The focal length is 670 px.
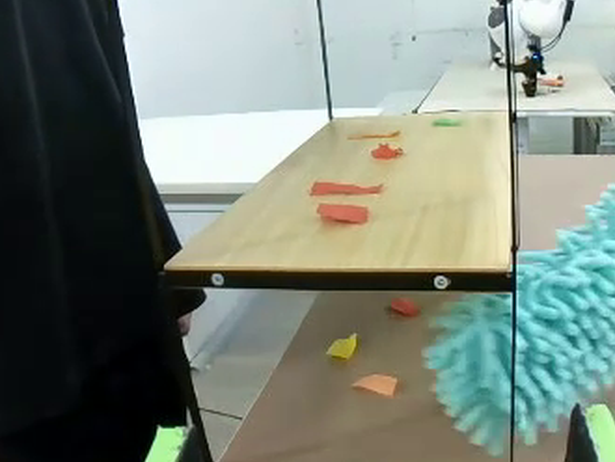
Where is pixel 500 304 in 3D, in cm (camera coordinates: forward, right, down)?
(36.2, 10.7, 4.1)

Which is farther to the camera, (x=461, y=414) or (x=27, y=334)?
(x=27, y=334)

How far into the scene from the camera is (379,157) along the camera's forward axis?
1.836 ft

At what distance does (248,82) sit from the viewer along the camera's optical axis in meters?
2.894

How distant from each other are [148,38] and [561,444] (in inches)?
81.28

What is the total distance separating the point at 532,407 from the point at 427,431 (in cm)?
12.3

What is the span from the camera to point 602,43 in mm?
3123

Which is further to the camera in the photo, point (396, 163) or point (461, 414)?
point (396, 163)

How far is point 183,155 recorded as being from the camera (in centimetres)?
144.5

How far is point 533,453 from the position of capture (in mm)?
422

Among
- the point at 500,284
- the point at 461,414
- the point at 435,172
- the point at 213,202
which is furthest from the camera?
the point at 213,202

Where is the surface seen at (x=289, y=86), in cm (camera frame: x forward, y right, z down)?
(327.9, -9.2, -71.6)

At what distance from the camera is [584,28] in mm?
3126

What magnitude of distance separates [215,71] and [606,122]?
1.509 meters

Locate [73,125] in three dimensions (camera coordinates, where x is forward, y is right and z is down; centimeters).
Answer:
(57.1, -20.9, -9.4)

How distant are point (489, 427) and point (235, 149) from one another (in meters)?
1.118

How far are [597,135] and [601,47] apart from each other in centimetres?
154.0

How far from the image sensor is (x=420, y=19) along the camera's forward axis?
3.255 m

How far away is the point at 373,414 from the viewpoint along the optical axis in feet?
1.627

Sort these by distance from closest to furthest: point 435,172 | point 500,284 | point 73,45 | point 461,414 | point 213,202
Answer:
point 500,284 → point 461,414 → point 435,172 → point 73,45 → point 213,202

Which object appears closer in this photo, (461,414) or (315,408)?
(461,414)

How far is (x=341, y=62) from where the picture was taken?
343.6 cm

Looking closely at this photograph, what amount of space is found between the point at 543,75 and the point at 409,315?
5.333ft
